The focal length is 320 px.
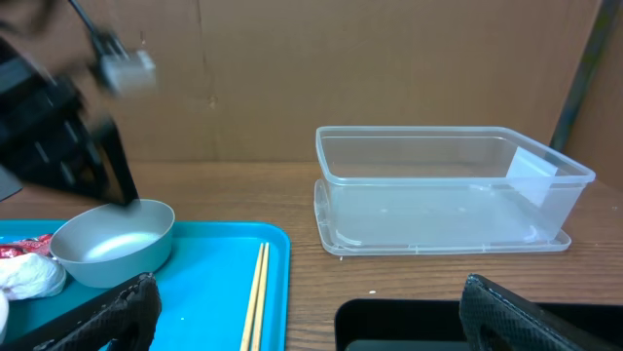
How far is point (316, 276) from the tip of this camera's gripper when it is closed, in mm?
273

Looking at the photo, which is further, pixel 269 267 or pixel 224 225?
pixel 224 225

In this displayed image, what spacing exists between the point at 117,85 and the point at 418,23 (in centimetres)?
48.1

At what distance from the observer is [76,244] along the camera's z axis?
0.354 metres

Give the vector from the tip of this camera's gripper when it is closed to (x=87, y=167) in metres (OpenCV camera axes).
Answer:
(-0.157, -0.040, 0.127)

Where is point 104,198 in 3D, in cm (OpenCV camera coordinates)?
(-15.8, 1.9, 24.3)

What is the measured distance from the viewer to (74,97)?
215mm

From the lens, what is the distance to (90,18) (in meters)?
0.513

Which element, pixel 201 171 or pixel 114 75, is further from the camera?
pixel 201 171

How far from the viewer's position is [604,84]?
56.9cm

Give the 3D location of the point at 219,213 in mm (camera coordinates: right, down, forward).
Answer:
(-132, 57, 469)

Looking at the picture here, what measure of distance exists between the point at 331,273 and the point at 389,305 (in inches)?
4.01

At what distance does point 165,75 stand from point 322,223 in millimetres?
386

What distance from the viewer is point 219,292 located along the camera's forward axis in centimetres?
32.7

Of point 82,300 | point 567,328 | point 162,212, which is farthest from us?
point 162,212

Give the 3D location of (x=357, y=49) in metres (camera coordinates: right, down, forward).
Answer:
(0.086, -0.218, 0.550)

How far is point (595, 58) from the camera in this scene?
0.571 meters

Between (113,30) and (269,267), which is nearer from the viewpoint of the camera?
(269,267)

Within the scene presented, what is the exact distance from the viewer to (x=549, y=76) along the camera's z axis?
580mm

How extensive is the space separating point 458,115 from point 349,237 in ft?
1.234

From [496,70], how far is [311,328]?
55.2 cm

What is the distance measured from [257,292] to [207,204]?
210 millimetres

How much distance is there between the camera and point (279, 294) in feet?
1.042

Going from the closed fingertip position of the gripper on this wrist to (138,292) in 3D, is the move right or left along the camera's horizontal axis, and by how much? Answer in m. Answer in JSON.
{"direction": "left", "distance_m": 0.046}

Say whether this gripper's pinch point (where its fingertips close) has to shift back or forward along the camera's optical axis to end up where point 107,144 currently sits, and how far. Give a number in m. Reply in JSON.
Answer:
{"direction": "forward", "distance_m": 0.131}

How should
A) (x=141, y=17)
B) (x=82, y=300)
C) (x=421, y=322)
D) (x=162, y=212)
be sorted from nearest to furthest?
(x=421, y=322) → (x=82, y=300) → (x=162, y=212) → (x=141, y=17)

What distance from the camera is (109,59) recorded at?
243 millimetres
